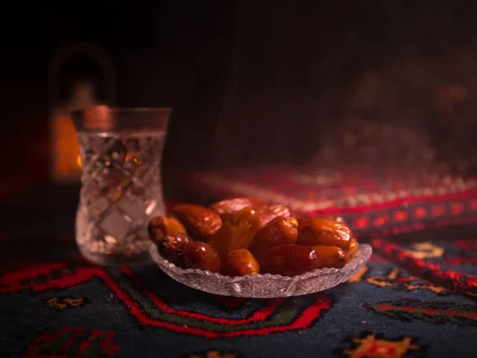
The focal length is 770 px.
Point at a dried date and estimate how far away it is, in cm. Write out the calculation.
Location: (198, 220)
Edges: (174, 207), (216, 231)
Size in pixels = √((216 − 174)² + (231 − 207)²) = 48 px
Physical size ≈ 2.9 cm
Distance = focal length × physical size / size in pixels = 770 × 2.9 / 48 = 46.5 cm
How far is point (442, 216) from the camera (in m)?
0.622
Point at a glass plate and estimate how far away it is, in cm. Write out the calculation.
Location: (263, 281)
Edges: (164, 272), (365, 264)
Size in pixels = √((365 − 164)² + (272 − 264)²) = 201 px
Physical size ≈ 10.7 cm
Distance = focal length × physical size / size in pixels = 770 × 10.7 / 201 = 41.0 cm
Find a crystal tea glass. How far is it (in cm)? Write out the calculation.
Location: (118, 181)
Edges: (112, 263), (124, 108)
Size in pixels = √((124 − 112)² + (263 − 108)²) = 155 px
Physical size ≈ 10.3 cm
Distance = focal length × physical size / size in pixels = 770 × 10.3 / 155 = 51.2 cm
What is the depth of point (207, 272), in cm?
40.8
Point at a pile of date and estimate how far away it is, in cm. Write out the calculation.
Location: (250, 239)
Edges: (149, 233), (357, 245)
Size in pixels = √((357 − 149)² + (245 − 233)²) = 208 px
Physical size ≈ 11.8 cm
Distance = focal length × physical size / size in pixels = 770 × 11.8 / 208 = 43.7 cm
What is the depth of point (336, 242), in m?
0.430
